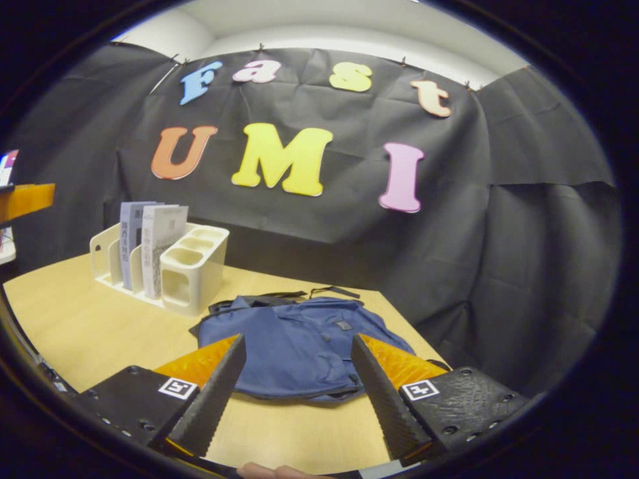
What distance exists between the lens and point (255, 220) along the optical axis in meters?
0.768

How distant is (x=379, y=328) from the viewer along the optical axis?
451 millimetres

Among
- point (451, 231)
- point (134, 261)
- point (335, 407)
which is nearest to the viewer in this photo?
point (335, 407)

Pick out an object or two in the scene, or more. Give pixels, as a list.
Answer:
- tabletop [88, 332]

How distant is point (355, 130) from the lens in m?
0.775

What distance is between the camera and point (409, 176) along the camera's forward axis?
2.407 feet

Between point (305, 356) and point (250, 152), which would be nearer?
point (305, 356)

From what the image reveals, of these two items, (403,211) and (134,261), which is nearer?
(134,261)

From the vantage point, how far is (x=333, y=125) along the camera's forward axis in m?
0.775

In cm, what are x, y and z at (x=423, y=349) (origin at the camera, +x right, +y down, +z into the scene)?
(26.9, 29.9, 43.6)

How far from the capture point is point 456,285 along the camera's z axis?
0.738m

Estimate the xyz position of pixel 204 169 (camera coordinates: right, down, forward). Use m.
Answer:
(-0.457, -0.337, 0.763)

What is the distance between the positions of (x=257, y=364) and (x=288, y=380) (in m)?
0.054

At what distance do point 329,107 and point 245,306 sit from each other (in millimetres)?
905

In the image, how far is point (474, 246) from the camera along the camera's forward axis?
27.84 inches

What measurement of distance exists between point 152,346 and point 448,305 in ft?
3.199

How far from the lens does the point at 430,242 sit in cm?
77.4

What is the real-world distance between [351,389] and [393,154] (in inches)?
32.40
